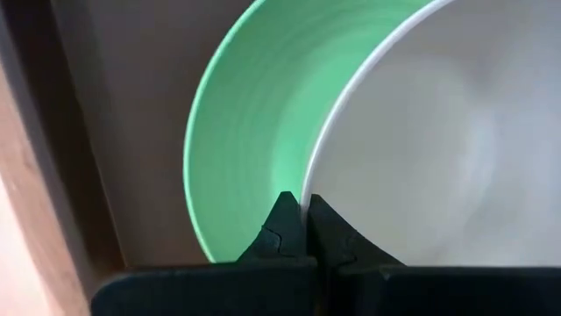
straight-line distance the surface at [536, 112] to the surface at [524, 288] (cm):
14.1
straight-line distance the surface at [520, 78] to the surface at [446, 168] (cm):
5.1
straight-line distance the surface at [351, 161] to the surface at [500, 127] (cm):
8.3
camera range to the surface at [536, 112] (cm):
13.5
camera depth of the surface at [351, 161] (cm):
12.6
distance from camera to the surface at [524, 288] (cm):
3.5
